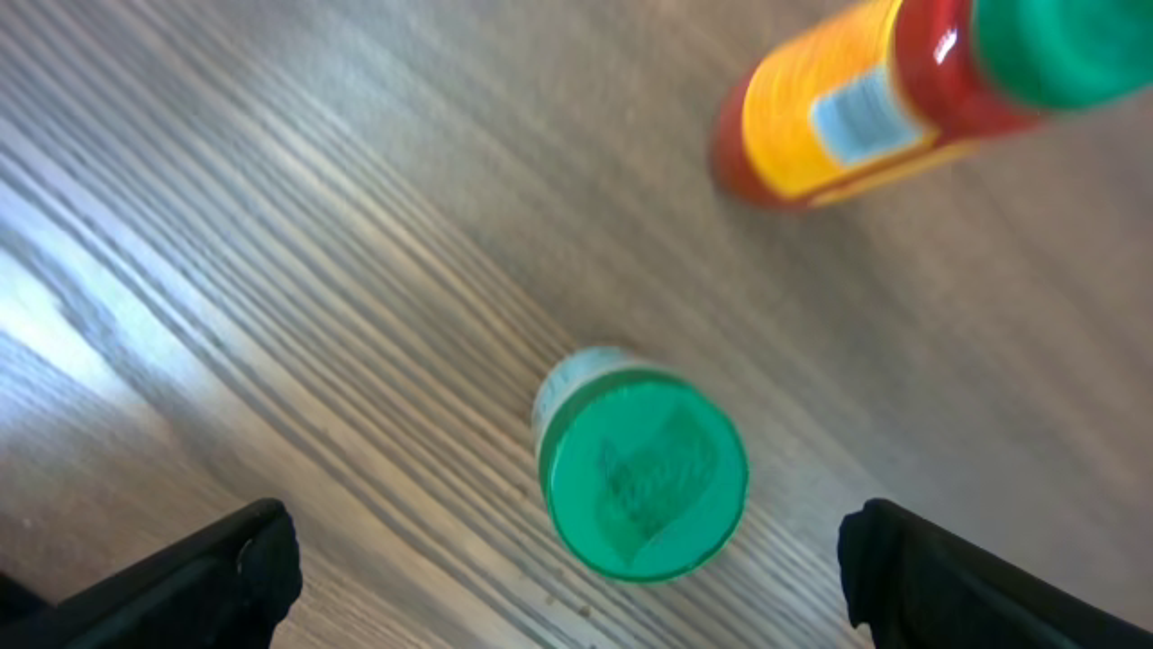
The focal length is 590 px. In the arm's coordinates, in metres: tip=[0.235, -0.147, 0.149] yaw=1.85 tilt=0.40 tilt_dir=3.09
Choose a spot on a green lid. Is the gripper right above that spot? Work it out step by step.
Green lid: at (644, 475)
Where the gripper would land: (524, 371)
Offset right in the picture ≈ 0.033 m
Offset up in the picture ≈ -0.020 m
Picture right, in the arm's axes = (cos(yaw), sin(yaw)) = (cos(1.85), sin(1.85)) = (-0.276, 0.961)
Picture up, in the arm's axes = (-sin(yaw), cos(yaw)) = (-0.961, -0.276)
Move = offset right × picture right + offset up × picture up = 0.033 × (-0.276, 0.961) + (-0.020) × (-0.961, -0.276) = (0.010, 0.037) m
New position = tip + move = (0.235, -0.147) + (0.010, 0.037) = (0.245, -0.110) m
Length of the move = √(0.010² + 0.037²) = 0.038 m
Lined up (within 0.02 m)? 0.038 ≥ 0.02, so no
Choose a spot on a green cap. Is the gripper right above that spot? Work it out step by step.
Green cap: at (1060, 44)
Where the gripper would land: (524, 371)
Offset right in the picture ≈ 0.093 m
Offset up in the picture ≈ 0.087 m
Picture right, in the arm's axes = (cos(yaw), sin(yaw)) = (cos(1.85), sin(1.85)) = (-0.276, 0.961)
Picture up, in the arm's axes = (-sin(yaw), cos(yaw)) = (-0.961, -0.276)
Move = offset right × picture right + offset up × picture up = 0.093 × (-0.276, 0.961) + 0.087 × (-0.961, -0.276) = (-0.109, 0.065) m
New position = tip + move = (0.235, -0.147) + (-0.109, 0.065) = (0.126, -0.082) m
Length of the move = √((-0.109)² + 0.065²) = 0.127 m
Lined up (within 0.02 m)? 0.127 ≥ 0.02, so no
